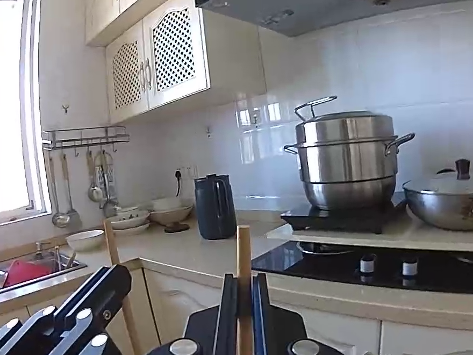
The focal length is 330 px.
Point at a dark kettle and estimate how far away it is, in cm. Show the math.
Position in the image: (213, 208)
Edge pixels: (195, 209), (234, 204)
Apparent span = √((234 − 195)² + (209 − 204)²) = 39 px
Real span ≈ 14.4 cm
Depth = focal length × real span ÷ apparent span = 330 × 14.4 ÷ 39 = 121.8 cm
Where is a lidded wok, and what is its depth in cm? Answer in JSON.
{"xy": [463, 203], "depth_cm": 57.1}
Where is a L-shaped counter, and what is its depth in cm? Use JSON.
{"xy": [431, 299], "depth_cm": 53.5}
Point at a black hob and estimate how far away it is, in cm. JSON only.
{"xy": [404, 270], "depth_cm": 63.2}
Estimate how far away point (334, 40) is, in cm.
110.1
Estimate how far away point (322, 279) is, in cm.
72.5
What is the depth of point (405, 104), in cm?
99.1
